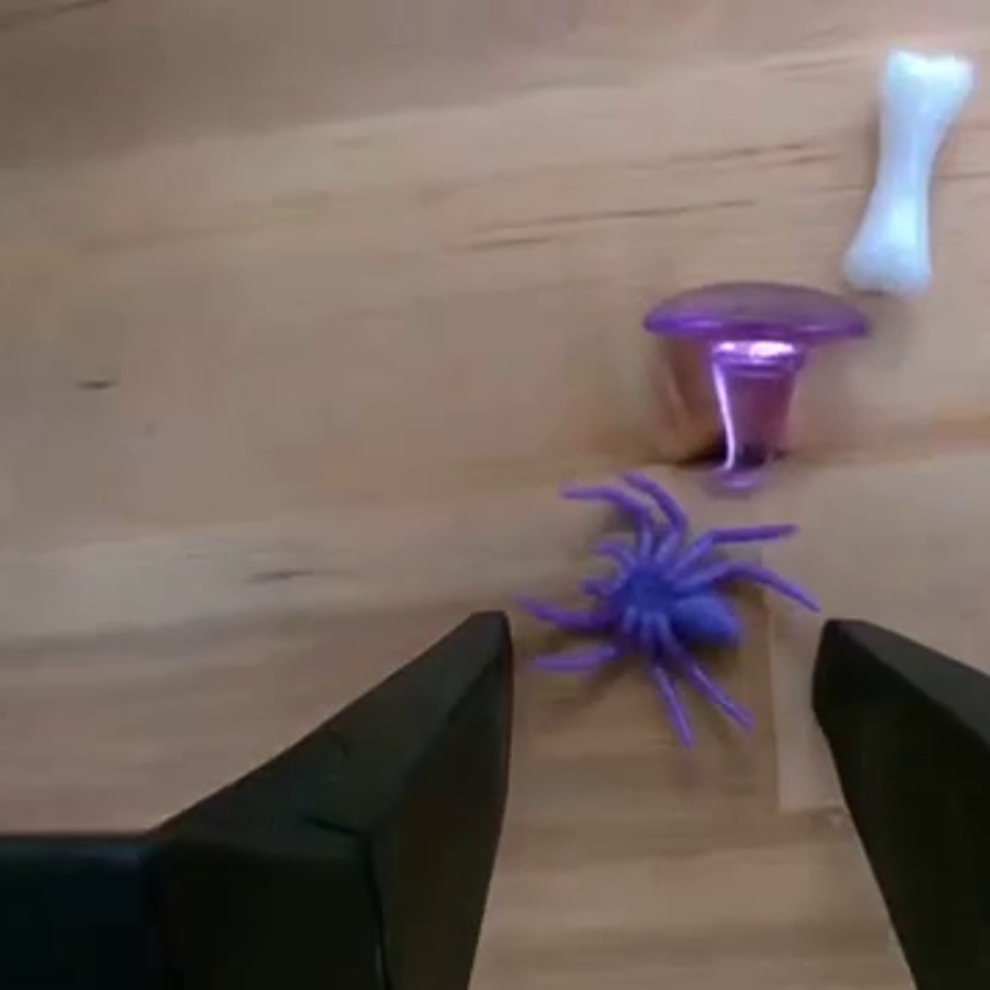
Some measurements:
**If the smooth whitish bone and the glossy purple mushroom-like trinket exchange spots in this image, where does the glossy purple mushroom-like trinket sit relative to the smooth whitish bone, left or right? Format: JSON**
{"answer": "right"}

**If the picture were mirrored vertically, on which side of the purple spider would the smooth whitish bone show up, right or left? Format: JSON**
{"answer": "right"}

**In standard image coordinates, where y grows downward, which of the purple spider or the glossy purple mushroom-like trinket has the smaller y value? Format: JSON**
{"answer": "the glossy purple mushroom-like trinket"}

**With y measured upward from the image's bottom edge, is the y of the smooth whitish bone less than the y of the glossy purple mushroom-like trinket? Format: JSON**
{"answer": "no"}

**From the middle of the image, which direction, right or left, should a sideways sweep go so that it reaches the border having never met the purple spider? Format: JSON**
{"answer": "left"}

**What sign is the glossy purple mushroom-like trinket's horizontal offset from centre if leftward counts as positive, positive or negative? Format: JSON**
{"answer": "negative"}

